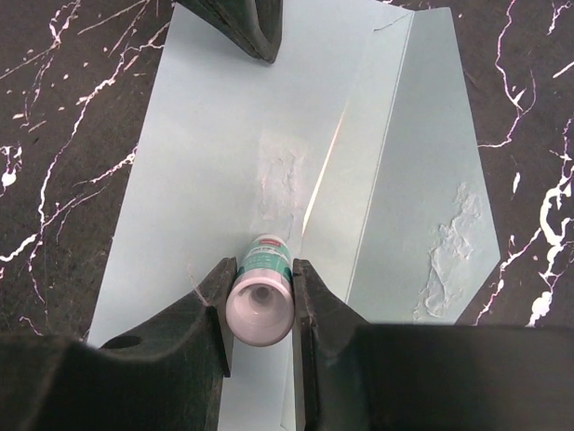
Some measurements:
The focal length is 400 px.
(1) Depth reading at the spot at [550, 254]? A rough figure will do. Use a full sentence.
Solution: The image puts the spot at [550, 254] at a depth of 0.20 m.
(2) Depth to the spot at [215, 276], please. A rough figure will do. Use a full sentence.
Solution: The distance between the lens and the spot at [215, 276] is 0.12 m.
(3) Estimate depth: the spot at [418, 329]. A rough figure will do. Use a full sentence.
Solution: In camera coordinates, the spot at [418, 329] has a depth of 0.03 m.
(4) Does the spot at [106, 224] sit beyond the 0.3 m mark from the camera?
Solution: no
